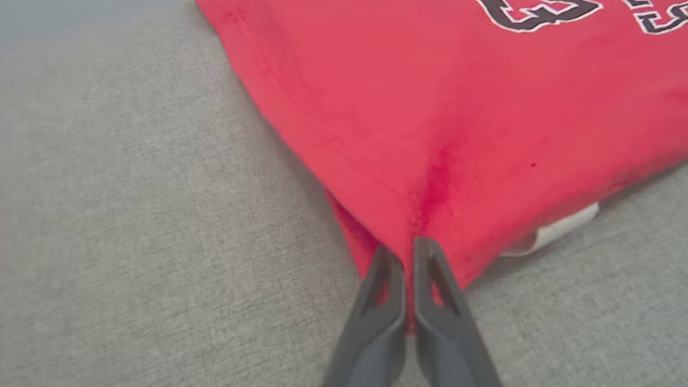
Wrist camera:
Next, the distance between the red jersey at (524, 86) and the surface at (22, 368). Roughly 19.2 cm
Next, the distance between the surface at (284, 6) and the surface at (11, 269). Roughly 16.0 cm
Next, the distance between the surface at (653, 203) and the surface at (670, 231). Roughly 1.2 cm
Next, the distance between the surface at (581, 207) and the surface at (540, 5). Roughly 13.9 cm
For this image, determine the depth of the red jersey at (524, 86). Roughly 16.9 cm
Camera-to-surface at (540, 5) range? Roughly 21.9 cm
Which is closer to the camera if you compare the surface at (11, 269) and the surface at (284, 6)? The surface at (11, 269)
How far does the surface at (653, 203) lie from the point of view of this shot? Roughly 14.7 cm
